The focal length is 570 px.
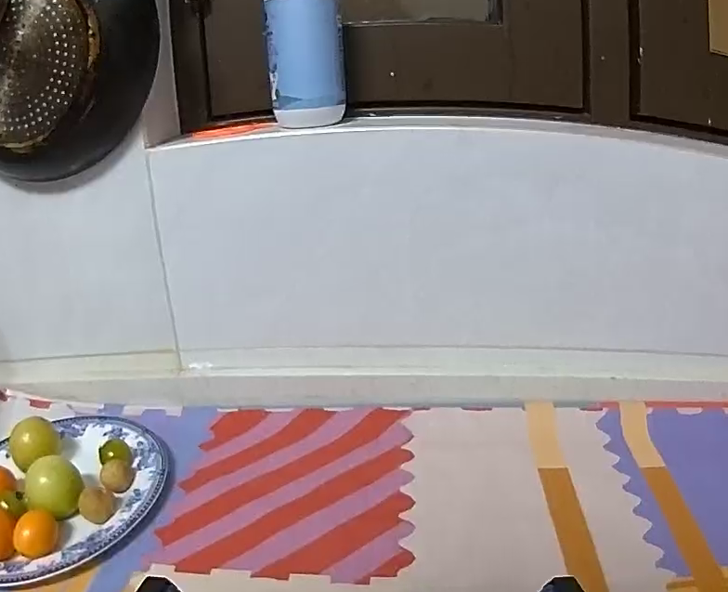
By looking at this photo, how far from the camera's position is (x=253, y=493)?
0.40 m

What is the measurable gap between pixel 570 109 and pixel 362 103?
18.5 cm

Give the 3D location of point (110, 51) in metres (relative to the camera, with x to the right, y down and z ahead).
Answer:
(-0.189, -0.199, 0.386)

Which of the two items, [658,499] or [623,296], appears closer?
[658,499]

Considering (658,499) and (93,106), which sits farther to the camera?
(93,106)

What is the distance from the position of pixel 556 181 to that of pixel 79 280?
42.6 centimetres

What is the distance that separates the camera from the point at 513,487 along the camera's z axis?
396mm

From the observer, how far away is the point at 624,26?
0.44 m

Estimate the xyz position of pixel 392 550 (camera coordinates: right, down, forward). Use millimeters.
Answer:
(19, 162, 341)

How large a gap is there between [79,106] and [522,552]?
0.46 m

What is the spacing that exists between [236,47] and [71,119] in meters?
0.16

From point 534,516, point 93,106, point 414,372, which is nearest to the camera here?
point 534,516

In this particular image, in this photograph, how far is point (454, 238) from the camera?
45.9cm

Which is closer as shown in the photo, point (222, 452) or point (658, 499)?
point (658, 499)

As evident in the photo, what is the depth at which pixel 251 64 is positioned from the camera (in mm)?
488

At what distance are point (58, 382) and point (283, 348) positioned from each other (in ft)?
0.79

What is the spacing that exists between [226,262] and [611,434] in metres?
0.36

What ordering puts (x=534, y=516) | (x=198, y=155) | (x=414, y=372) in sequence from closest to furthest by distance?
(x=534, y=516) < (x=198, y=155) < (x=414, y=372)

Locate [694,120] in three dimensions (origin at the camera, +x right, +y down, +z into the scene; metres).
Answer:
(0.304, -0.182, 0.461)

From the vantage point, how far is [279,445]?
0.46 meters

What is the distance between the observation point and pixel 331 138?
0.44 meters

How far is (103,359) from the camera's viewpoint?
52.1 cm

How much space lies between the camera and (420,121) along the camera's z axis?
0.46 metres
